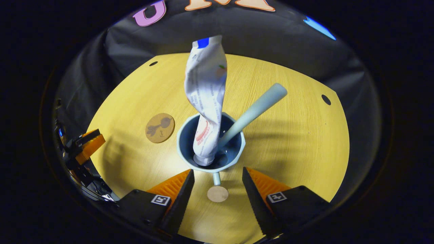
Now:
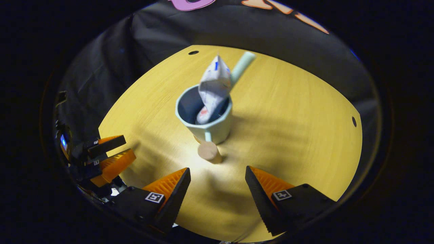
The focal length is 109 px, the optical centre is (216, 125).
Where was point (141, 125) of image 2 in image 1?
[123, 136]
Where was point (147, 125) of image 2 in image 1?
[128, 135]
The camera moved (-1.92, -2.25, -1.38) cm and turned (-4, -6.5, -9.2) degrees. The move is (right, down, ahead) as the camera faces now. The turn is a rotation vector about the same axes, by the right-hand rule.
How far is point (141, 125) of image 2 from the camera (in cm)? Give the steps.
Match in image 1: (123, 136)
Lens distortion: too large to triangulate
Estimated depth ≈ 27.3 cm
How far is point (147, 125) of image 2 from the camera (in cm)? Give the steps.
Match in image 1: (128, 135)
Lens distortion: too large to triangulate
Estimated depth ≈ 27.0 cm
